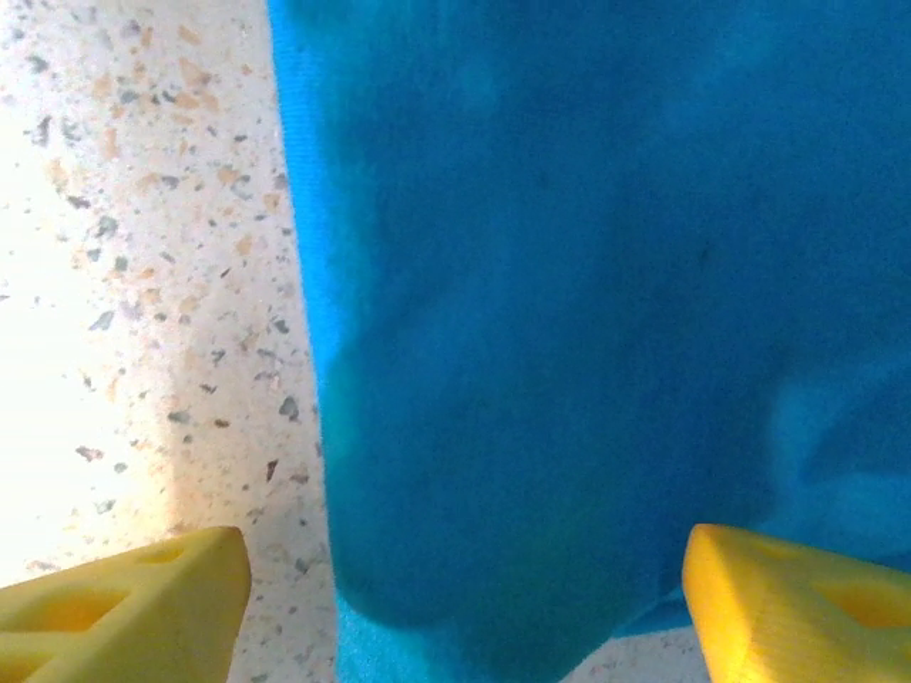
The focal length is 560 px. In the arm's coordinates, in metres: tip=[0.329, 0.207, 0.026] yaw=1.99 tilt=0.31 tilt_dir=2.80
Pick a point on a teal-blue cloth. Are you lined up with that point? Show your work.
Teal-blue cloth: pixel (605, 231)
Spot straight below the gripper: (460, 540)
Error right in the image ≈ 0.024 m
Error up in the image ≈ 0.053 m
Image right, in the arm's axes = (cos(yaw), sin(yaw)) = (cos(1.99), sin(1.99)) = (-0.407, 0.913)
Image up, in the arm's axes = (-sin(yaw), cos(yaw)) = (-0.913, -0.407)
Move = error right · image right + error up · image up = 0.024 · (-0.407, 0.913) + 0.053 · (-0.913, -0.407) = (-0.058, 0.000) m
New position = tip + move = (0.329, 0.207) + (-0.058, 0.000) = (0.271, 0.207) m
Distance to move = √((-0.058)² + 0.000²) = 0.058 m
Lined up (within 0.02 m)? 0.058 ≥ 0.02, so no
